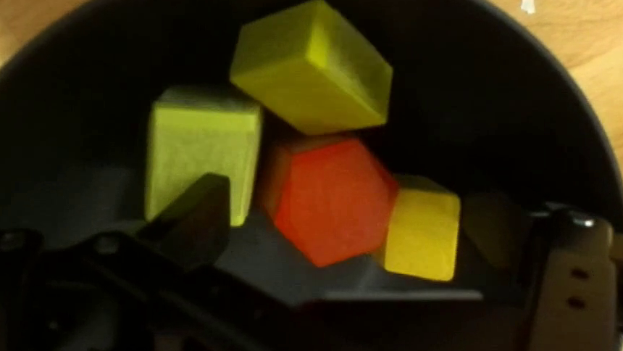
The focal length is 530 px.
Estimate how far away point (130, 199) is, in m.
0.168
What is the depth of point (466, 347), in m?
0.083
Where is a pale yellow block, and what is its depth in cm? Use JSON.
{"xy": [195, 148], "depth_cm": 14.1}
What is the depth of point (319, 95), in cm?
13.4
